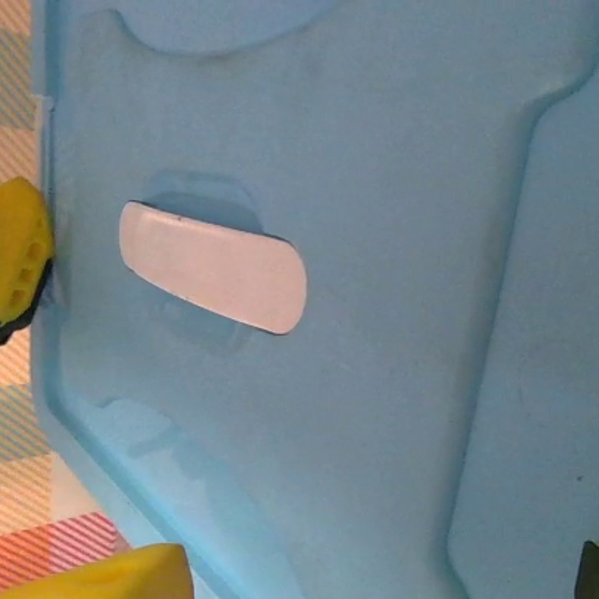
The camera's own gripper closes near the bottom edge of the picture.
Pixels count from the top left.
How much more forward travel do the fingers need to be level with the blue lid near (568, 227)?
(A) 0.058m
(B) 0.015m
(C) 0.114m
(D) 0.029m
D
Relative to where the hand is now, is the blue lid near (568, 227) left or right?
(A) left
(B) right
B
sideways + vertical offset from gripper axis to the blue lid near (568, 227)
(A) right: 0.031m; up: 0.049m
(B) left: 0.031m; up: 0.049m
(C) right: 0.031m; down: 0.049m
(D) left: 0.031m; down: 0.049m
A
